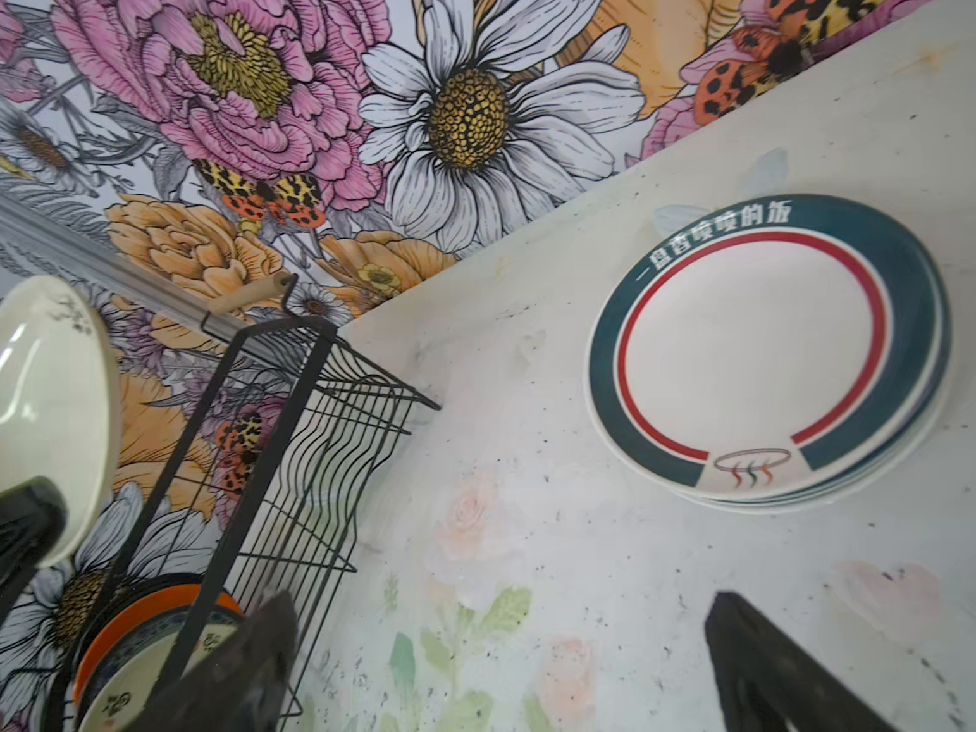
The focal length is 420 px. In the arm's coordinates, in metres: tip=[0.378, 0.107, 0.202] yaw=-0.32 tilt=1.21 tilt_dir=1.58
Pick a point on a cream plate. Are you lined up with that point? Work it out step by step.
Cream plate: at (44, 393)
Going straight down, the gripper lands at: (745, 661)
Gap right in the picture ≈ -0.279 m
Gap up in the picture ≈ 0.131 m
Picture right, in the arm's axes = (cos(yaw), sin(yaw)) = (cos(-0.32), sin(-0.32)) = (0.949, -0.315)
Picture up, in the arm's axes = (-sin(yaw), cos(yaw)) = (0.315, 0.949)
Move = gap right × picture right + gap up × picture up = -0.279 × (0.949, -0.315) + 0.131 × (0.315, 0.949) = (-0.224, 0.212) m
New position = tip + move = (0.378, 0.107) + (-0.224, 0.212) = (0.154, 0.319) m
Length of the move = √((-0.224)² + 0.212²) = 0.308 m
Lined up (within 0.02 m)? 0.308 ≥ 0.02, so no
